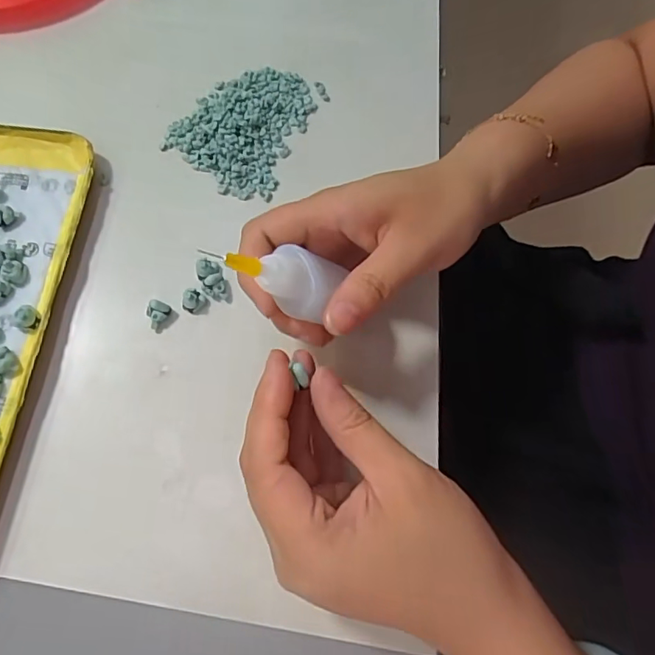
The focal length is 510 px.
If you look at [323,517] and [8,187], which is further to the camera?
[8,187]

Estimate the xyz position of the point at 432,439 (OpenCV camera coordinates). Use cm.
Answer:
(4.8, 5.2, 26.0)

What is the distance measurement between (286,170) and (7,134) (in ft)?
0.555

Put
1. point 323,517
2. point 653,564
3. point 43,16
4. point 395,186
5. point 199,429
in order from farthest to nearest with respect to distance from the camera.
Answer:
point 43,16 → point 653,564 → point 199,429 → point 395,186 → point 323,517

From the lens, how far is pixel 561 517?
303 millimetres

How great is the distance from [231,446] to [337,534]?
0.080 m

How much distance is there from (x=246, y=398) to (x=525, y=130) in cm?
19.1

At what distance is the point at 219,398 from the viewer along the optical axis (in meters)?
0.250

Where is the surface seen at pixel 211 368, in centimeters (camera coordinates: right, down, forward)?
(-5.9, 2.0, 25.5)

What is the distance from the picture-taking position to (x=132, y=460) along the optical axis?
9.27 inches

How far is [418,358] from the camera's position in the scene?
270 millimetres

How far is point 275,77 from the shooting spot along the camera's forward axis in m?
0.312

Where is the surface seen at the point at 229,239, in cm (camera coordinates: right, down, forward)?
(-5.5, -4.9, 27.6)

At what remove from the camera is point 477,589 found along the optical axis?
188 mm

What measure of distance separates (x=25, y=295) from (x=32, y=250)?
27mm

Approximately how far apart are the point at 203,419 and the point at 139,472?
0.119 feet

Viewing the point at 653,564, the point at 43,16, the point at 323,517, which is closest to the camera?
the point at 323,517

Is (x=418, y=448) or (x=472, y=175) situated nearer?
(x=472, y=175)

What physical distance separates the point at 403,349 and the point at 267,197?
114 millimetres

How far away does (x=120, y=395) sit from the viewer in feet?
0.799

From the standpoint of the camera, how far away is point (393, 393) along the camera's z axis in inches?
10.35

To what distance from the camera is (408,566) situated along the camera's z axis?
184mm
